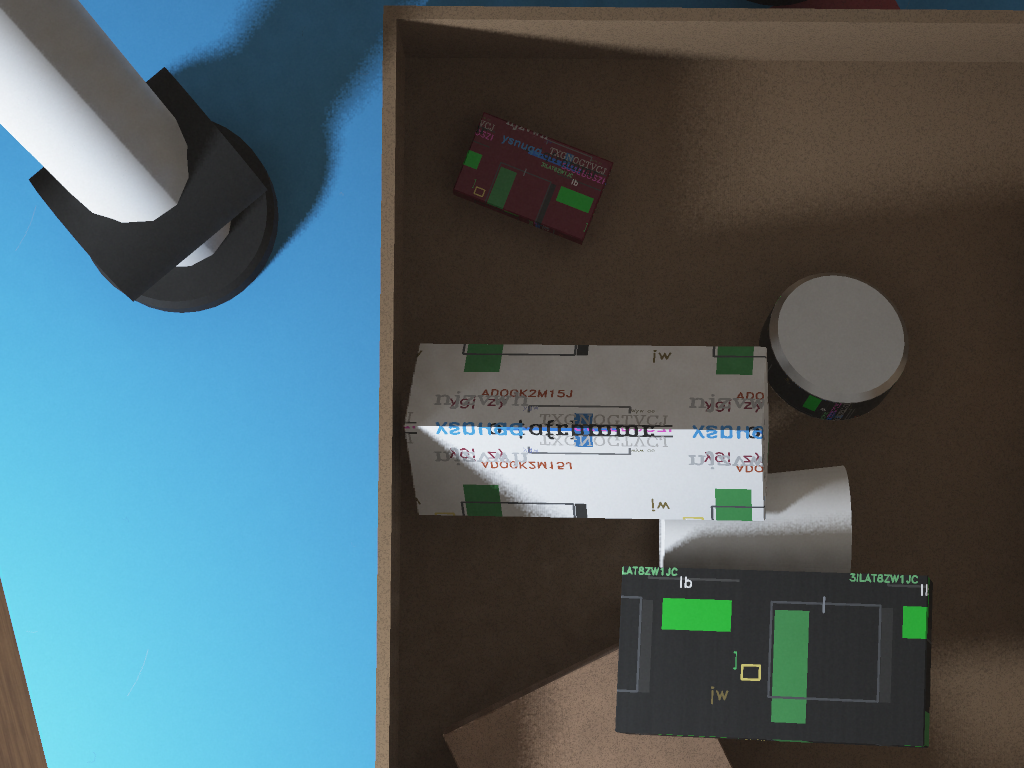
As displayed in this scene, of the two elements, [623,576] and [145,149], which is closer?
[145,149]

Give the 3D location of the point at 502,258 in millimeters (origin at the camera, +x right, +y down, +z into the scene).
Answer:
(-6, -76, 1561)

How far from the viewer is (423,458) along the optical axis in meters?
1.46

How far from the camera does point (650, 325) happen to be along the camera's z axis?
1558 millimetres

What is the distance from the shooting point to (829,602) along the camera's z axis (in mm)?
1426

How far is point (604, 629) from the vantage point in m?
1.55

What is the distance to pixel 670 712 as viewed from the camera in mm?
1436

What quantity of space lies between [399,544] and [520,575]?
76 millimetres

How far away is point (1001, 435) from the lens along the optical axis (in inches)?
61.19

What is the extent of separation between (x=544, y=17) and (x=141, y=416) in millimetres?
350

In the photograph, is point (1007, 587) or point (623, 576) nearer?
point (623, 576)

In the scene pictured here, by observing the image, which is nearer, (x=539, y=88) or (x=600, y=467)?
(x=600, y=467)

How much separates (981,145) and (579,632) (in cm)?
38.5

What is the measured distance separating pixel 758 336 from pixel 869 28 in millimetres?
204

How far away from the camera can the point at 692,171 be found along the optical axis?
1.56 m

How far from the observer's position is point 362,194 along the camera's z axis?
5.139 feet

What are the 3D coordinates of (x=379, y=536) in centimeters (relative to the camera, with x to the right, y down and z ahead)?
(-7.4, 8.5, 143.4)
